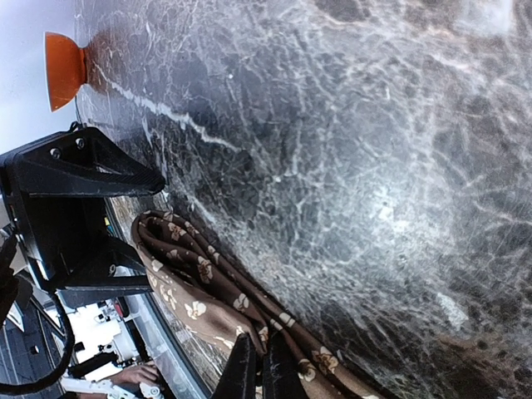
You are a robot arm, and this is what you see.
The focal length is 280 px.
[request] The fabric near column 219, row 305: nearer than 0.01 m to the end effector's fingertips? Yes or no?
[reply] No
